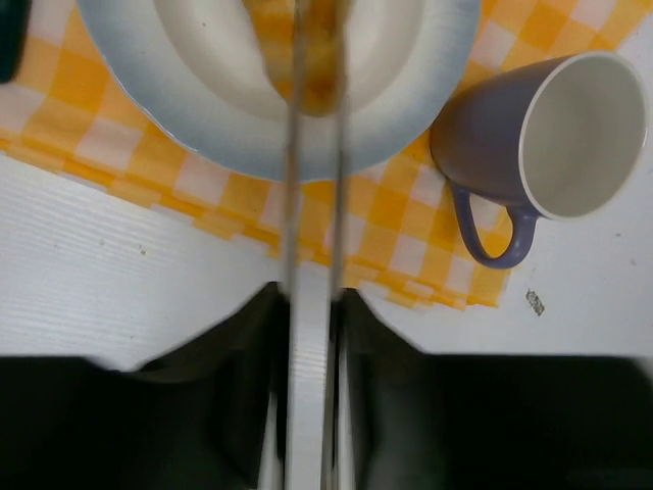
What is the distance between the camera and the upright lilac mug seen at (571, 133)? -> approx. 22.8 cm
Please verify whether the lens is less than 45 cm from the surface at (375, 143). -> yep
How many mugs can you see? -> Just one
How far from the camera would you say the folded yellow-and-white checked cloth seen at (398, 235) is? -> approx. 28.1 cm
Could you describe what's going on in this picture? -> A gripper with two thin fingers reaches over a white dish with a pale blue rim, which holds a yellow-brown item. The dish rests on a yellow-and-white checked cloth on a white surface, with an empty purplish mug to the right. Part of a dark green object shows in the top left corner.
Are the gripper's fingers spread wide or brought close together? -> They are nearly closed, with only a narrow gap between them.
